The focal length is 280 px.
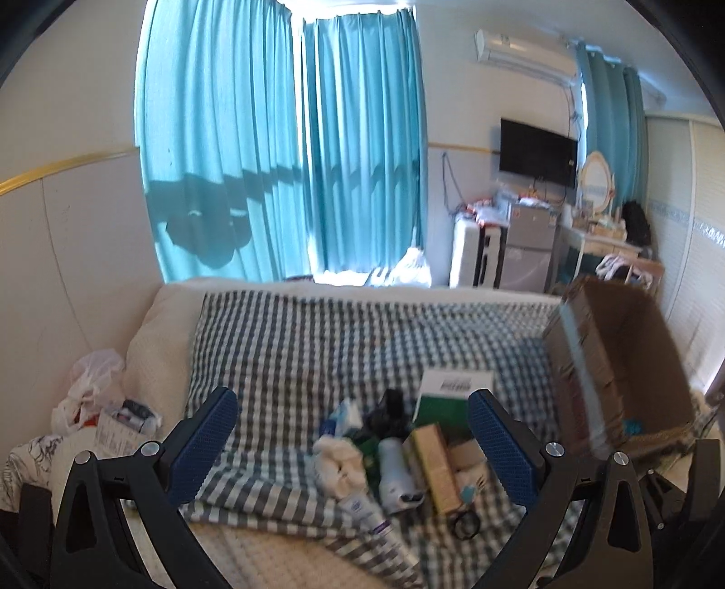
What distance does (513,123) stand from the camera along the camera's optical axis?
4.688 feet

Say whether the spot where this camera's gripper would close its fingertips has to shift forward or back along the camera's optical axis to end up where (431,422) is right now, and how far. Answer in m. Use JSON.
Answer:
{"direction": "forward", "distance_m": 0.164}

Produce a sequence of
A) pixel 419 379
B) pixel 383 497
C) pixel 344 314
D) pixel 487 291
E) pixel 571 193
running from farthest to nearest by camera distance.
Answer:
1. pixel 571 193
2. pixel 487 291
3. pixel 344 314
4. pixel 419 379
5. pixel 383 497

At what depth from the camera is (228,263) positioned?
104.4 centimetres

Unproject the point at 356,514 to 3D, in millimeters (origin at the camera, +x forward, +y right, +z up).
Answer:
(245, 6, -221)

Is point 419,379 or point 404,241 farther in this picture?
point 404,241

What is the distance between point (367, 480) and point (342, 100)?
2.301 meters

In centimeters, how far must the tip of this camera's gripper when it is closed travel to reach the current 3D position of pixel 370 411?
29.6

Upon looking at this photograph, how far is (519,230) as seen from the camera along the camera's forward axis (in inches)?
61.21

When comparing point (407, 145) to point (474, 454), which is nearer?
point (474, 454)

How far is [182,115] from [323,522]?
1.143 m

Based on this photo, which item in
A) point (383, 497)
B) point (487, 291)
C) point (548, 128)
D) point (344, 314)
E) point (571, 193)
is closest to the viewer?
point (383, 497)

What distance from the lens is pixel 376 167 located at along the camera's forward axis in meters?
1.952

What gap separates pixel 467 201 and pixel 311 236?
1.279m

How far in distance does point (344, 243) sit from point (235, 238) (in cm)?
134.8

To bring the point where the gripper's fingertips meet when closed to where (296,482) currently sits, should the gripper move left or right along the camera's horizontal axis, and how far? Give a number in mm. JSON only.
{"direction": "left", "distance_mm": 65}

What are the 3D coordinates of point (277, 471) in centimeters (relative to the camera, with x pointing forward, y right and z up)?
(30.0, -9.1, -20.0)

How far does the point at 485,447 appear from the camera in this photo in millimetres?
84

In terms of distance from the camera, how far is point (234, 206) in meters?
1.055

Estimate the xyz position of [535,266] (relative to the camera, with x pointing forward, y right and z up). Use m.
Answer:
(1.651, 1.303, 0.317)

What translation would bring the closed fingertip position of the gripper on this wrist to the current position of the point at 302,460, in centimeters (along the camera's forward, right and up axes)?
(19.3, -6.2, -16.0)

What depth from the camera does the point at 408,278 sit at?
171.1cm

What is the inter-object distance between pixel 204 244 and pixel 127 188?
46.0 cm

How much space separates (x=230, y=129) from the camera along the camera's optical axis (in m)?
0.932

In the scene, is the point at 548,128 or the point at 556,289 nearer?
the point at 548,128

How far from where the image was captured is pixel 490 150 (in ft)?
5.387

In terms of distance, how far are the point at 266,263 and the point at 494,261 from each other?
4.664ft
